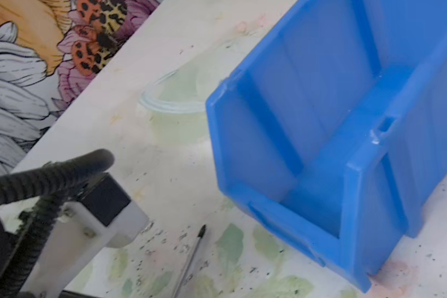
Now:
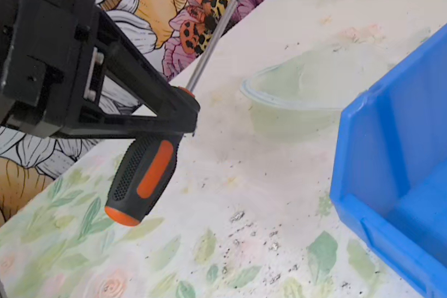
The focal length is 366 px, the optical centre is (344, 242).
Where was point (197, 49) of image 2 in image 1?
[95, 69]
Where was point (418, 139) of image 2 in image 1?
[298, 117]
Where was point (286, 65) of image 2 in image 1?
[183, 70]
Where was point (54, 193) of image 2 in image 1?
out of view
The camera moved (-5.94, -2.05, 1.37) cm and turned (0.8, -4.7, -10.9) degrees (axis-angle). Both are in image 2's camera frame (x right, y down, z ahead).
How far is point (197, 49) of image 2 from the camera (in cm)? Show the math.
Same point in image 1: (95, 69)
Lens distortion: small, but non-square pixels can throw off triangulation
Estimated depth ≈ 72.1 cm
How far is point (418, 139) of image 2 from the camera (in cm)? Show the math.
Same point in image 1: (298, 117)
Lens distortion: small, but non-square pixels can throw off triangulation
Estimated depth ≈ 32.4 cm
